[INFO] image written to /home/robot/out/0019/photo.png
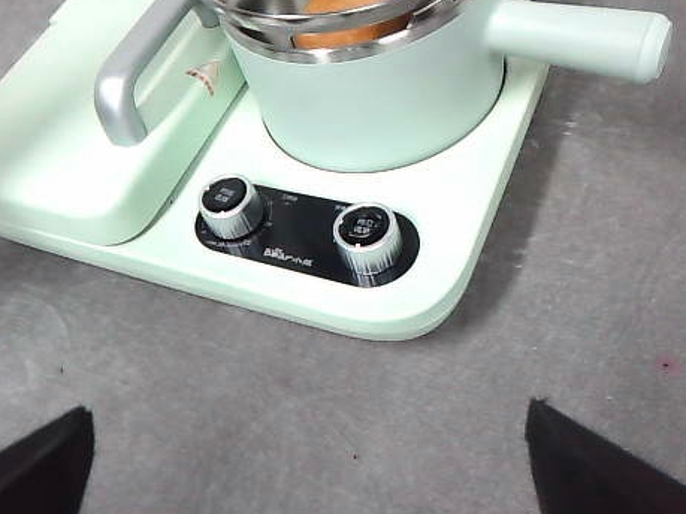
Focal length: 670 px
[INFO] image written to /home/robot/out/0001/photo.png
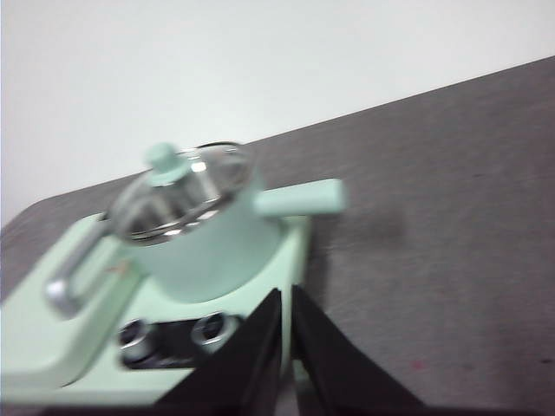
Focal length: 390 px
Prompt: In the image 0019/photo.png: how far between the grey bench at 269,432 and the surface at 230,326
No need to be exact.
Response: 8 cm

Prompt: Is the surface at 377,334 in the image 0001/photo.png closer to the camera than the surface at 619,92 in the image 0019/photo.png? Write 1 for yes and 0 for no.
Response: 1

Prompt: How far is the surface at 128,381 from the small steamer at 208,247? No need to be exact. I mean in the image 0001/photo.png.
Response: 13 cm

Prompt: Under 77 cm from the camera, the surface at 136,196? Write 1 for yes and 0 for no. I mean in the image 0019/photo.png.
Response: 1

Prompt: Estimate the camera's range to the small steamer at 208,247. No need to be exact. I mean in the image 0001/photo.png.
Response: 35 cm

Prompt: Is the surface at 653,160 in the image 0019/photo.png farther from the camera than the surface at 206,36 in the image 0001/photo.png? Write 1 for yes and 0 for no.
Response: 0

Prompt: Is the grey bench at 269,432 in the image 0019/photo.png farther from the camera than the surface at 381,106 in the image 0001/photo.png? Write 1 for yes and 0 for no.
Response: 0

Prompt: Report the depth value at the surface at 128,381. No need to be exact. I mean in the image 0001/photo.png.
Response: 33 cm

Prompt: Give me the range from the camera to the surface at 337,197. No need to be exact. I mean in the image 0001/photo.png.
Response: 34 cm

